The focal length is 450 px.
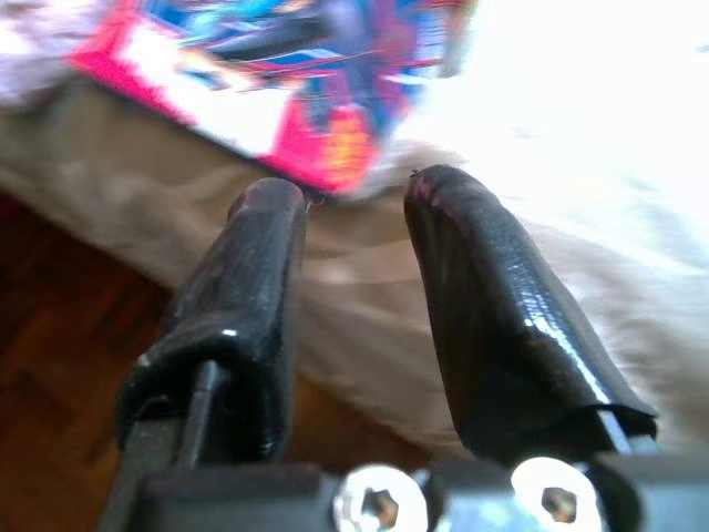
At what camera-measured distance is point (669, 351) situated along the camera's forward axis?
235 millimetres

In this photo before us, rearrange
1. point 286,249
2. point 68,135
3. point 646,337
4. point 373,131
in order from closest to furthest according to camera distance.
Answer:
1. point 286,249
2. point 646,337
3. point 373,131
4. point 68,135

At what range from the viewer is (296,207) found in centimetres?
8.0

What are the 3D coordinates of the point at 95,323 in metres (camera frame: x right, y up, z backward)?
(-0.469, -0.113, -0.799)

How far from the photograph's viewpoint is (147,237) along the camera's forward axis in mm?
356

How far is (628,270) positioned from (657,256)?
2.1 cm

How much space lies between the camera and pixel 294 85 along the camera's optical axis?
30.1 centimetres

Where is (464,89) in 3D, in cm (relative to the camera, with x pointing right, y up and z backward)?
(7.3, 11.4, -29.7)

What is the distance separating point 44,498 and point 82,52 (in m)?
0.780

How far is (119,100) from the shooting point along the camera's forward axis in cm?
31.1

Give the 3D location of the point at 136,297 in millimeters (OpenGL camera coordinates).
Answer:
(-396, -68, -803)

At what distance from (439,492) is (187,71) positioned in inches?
12.87

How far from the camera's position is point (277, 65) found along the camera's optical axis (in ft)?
1.015

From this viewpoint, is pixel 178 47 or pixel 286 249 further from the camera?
pixel 178 47

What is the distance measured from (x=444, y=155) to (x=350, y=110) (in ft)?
0.228

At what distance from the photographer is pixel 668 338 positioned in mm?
237

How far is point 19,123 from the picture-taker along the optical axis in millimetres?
353

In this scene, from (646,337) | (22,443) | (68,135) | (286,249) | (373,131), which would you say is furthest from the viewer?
(22,443)

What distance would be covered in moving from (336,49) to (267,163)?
0.103 m

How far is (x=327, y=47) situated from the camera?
315 millimetres

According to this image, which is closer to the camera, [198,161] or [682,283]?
[682,283]

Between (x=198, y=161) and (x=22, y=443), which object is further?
(x=22, y=443)
